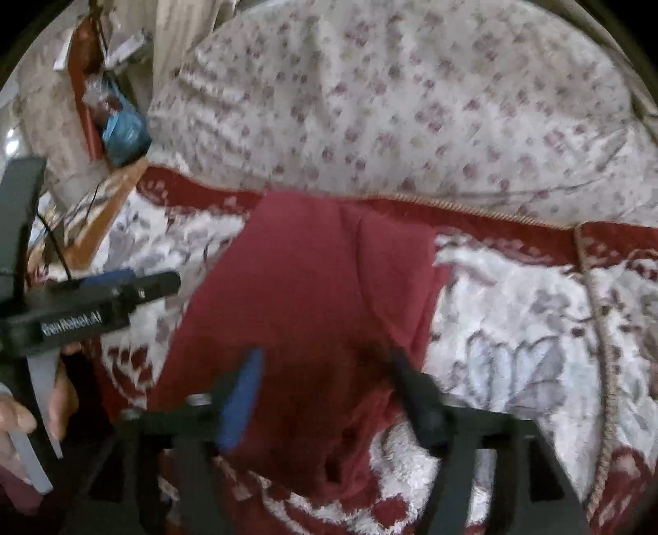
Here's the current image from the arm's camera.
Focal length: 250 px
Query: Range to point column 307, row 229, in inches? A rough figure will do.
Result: Looks like 9 inches.
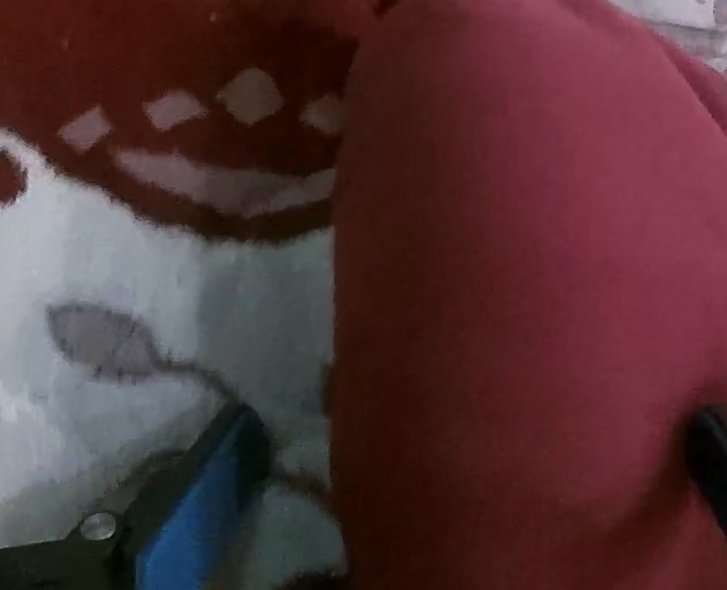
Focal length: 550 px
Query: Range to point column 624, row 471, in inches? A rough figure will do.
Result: Looks like 4 inches.
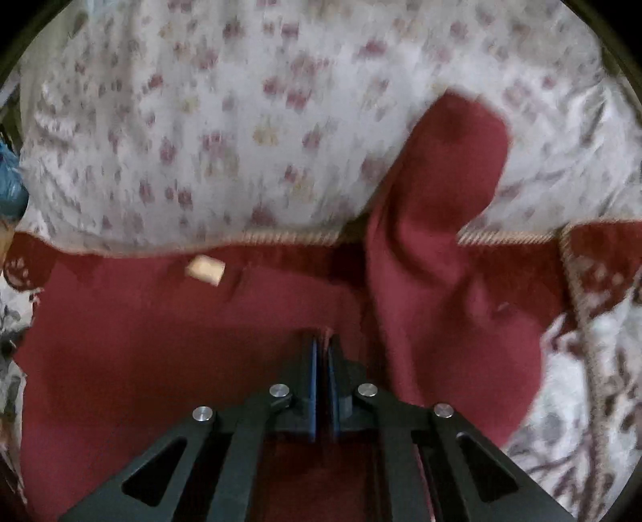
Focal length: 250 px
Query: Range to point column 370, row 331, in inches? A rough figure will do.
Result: Looks like 5 inches.
